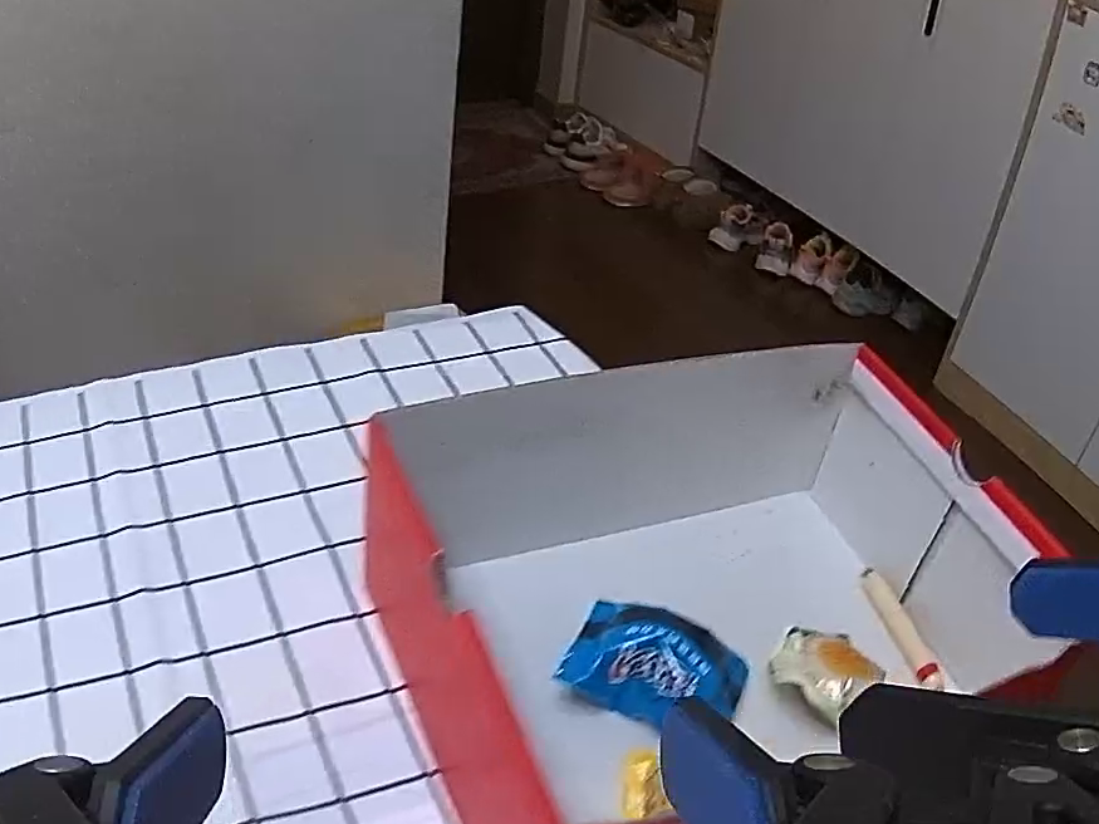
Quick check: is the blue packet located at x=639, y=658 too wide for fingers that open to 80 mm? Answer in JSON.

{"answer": false}

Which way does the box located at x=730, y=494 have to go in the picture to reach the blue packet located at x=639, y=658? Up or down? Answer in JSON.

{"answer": "down"}

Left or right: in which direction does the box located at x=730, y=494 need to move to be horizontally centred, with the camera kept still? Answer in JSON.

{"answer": "left"}

